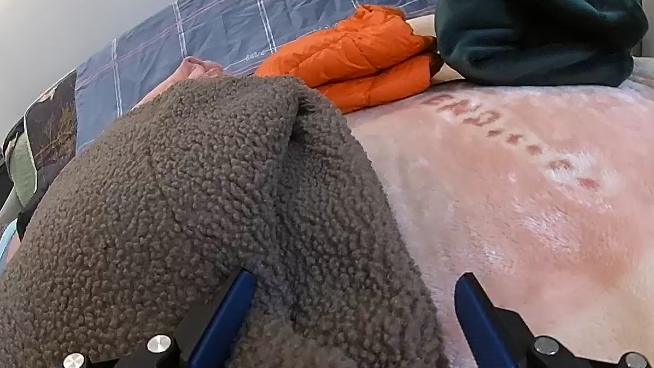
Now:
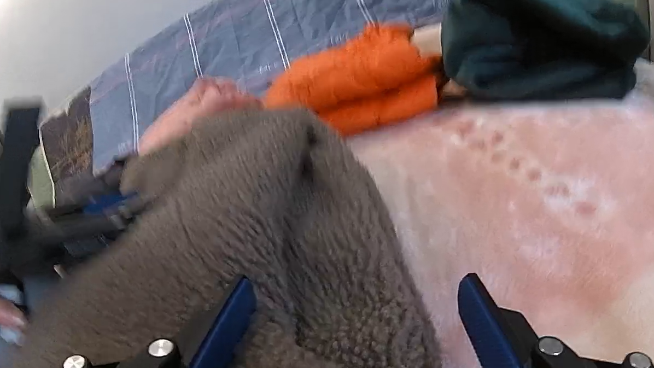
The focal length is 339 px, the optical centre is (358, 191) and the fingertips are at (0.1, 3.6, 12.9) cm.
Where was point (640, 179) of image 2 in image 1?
[642, 157]
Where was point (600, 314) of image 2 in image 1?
[611, 288]
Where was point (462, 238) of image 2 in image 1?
[460, 211]
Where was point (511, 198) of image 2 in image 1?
[510, 172]
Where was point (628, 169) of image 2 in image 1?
[629, 147]
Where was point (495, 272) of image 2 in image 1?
[497, 246]
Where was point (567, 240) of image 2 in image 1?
[572, 214]
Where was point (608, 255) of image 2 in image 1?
[615, 228]
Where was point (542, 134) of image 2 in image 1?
[539, 112]
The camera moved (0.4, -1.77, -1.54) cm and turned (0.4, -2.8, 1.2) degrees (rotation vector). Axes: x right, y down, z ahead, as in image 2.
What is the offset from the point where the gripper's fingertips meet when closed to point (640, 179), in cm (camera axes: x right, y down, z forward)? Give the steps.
Same point in image 1: (642, 157)
Lens distortion: too large to triangulate
Depth by eye ≈ 17.5 cm
Right of the camera ≈ 19.8 cm
Down from the camera ≈ -0.8 cm
Offset = (right, down, depth) − fingertips = (19.8, -0.8, 17.5) − (0.1, 3.6, 12.9) = (19.7, -4.4, 4.6) cm
Is that point where the fingertips would close? no
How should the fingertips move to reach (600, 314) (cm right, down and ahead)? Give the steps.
Same point in image 1: (611, 288)
Lens distortion: too large to triangulate
Depth by eye ≈ 13.0 cm
Right of the camera ≈ 12.2 cm
Down from the camera ≈ 6.2 cm
Offset = (right, down, depth) − fingertips = (12.2, 6.2, 13.0) − (0.1, 3.6, 12.9) = (12.1, 2.6, 0.1) cm
Is that point where the fingertips would close? no
